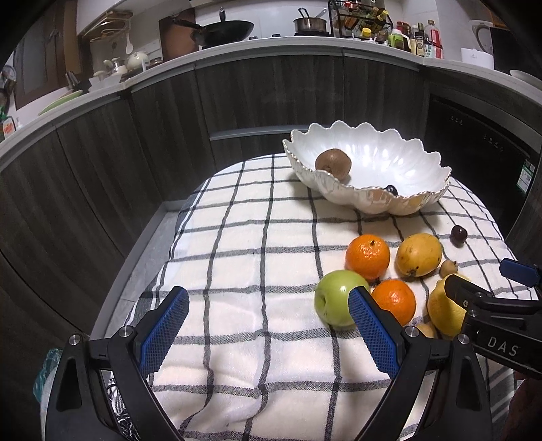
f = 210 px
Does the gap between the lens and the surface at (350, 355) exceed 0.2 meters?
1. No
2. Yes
1
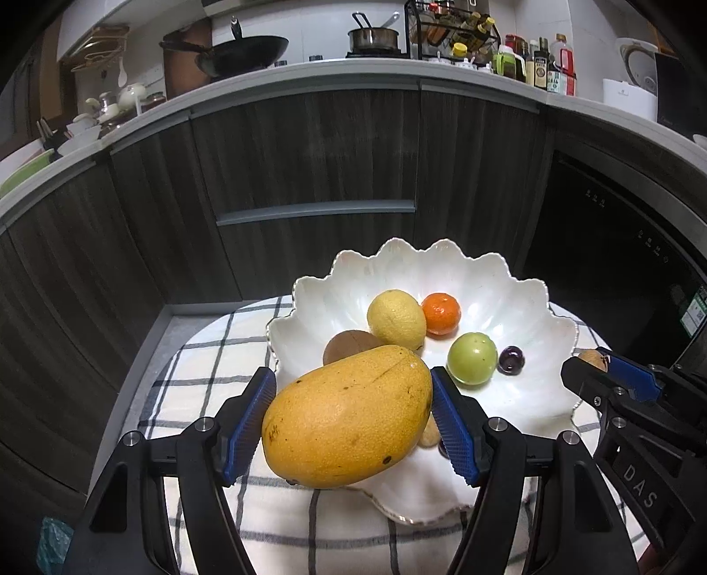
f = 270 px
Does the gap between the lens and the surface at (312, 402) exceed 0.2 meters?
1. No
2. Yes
1
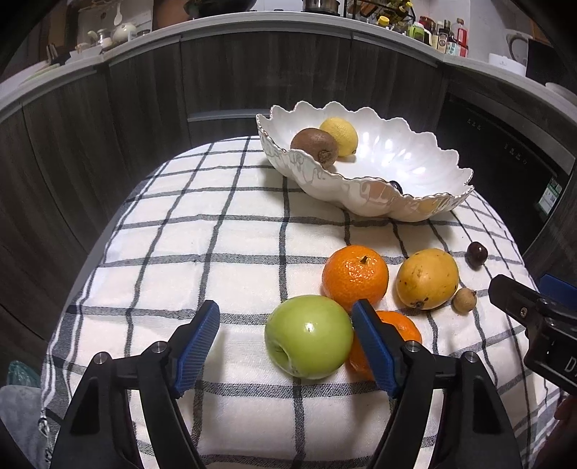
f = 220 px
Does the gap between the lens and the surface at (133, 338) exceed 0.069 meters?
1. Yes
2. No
1
